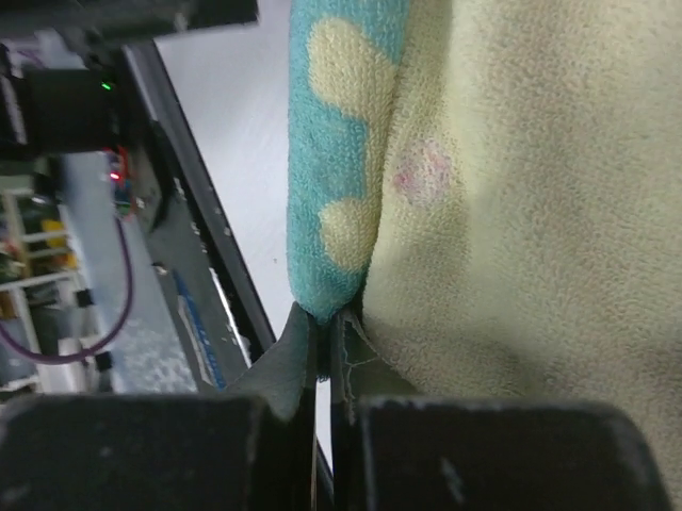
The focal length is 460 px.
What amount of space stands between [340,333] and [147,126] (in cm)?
27.4

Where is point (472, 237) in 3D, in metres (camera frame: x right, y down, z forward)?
(0.031, -0.004, 0.111)

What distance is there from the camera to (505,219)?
0.343 ft

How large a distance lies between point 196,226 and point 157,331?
183mm

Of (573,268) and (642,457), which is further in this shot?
(573,268)

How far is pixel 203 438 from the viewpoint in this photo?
0.105 feet

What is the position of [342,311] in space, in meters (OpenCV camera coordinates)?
(0.000, 0.015, 0.127)

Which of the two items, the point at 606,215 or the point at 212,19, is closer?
the point at 606,215

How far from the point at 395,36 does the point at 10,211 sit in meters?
4.699

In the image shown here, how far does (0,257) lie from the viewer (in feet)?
11.976

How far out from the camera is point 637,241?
0.091m

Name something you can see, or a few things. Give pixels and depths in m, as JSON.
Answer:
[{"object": "cloth", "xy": [326, 279], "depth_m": 0.124}]

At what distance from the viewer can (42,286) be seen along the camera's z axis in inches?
116.77

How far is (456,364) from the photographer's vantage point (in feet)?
0.388

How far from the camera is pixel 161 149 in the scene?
31.7 cm

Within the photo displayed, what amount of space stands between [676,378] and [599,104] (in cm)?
5.6

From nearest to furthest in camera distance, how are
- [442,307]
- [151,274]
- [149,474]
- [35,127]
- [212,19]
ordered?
1. [149,474]
2. [442,307]
3. [212,19]
4. [35,127]
5. [151,274]

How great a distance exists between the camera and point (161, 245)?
1.162 feet
